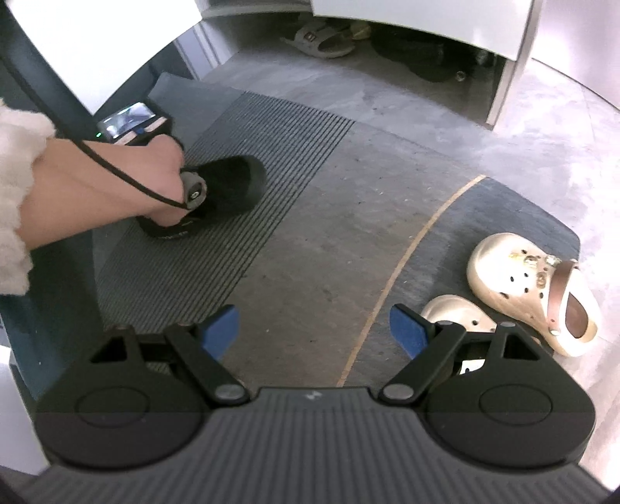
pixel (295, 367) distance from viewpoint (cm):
36
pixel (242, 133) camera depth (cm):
54
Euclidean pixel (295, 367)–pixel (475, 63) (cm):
72
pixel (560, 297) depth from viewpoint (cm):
26
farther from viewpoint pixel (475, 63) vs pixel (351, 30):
pixel (351, 30)
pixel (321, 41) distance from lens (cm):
58
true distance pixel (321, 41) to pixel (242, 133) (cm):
32
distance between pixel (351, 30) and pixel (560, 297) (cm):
75
